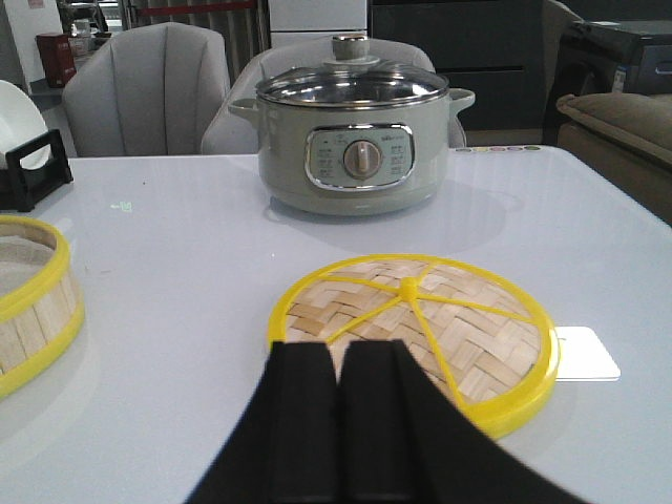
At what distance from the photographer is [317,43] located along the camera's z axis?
1043 mm

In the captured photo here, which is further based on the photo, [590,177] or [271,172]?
[590,177]

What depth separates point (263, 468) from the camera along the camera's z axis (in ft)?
0.25

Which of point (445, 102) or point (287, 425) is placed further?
point (445, 102)

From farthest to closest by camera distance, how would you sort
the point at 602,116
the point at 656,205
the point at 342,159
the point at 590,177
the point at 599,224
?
the point at 602,116 → the point at 656,205 → the point at 590,177 → the point at 599,224 → the point at 342,159

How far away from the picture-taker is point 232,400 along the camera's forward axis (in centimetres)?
36.0

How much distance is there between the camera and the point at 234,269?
20.79 inches

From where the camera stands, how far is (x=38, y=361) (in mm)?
388

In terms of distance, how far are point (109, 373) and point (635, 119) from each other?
1.41 meters

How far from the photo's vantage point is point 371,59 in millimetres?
633

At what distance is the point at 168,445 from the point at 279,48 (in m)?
0.89

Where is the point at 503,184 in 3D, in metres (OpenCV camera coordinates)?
(0.239, -0.078, 0.726)

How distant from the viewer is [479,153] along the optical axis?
853mm

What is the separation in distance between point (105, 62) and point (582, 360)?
1502mm

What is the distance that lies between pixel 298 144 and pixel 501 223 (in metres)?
0.25

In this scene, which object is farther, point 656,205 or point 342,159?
point 656,205

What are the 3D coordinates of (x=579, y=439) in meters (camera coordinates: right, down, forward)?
(0.153, 0.124, 0.324)

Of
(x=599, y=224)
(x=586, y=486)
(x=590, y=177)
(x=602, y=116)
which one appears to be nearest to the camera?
(x=586, y=486)

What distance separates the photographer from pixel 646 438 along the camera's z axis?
12.69 inches

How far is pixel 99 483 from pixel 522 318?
1.008 feet

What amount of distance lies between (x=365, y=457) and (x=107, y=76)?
5.366 feet

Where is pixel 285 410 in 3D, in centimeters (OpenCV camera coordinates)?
(-0.8, 2.9, 9.0)

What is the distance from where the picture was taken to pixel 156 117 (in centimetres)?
154.2
